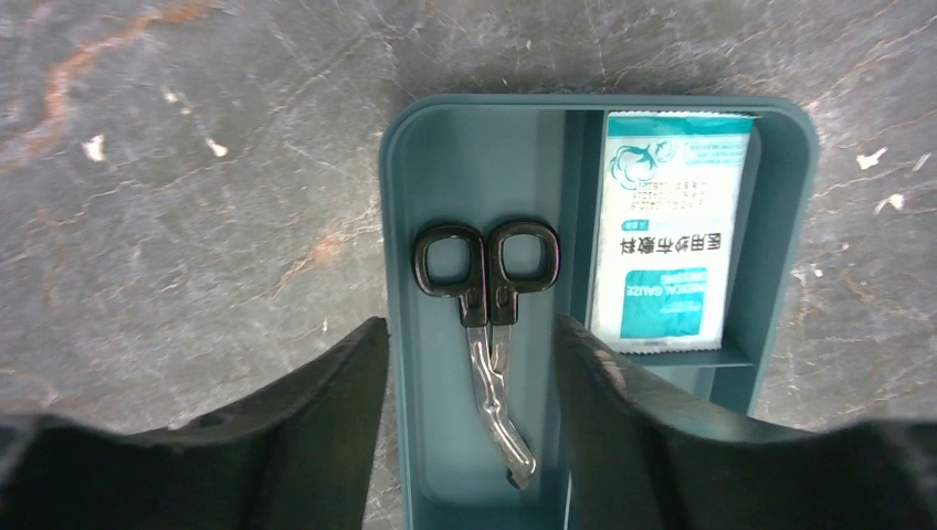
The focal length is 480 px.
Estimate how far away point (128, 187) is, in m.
0.19
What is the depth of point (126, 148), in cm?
18.6
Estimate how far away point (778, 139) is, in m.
0.18
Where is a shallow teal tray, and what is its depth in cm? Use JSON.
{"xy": [490, 157], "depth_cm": 19.2}
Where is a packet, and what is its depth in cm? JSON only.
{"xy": [674, 151], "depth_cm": 18.1}
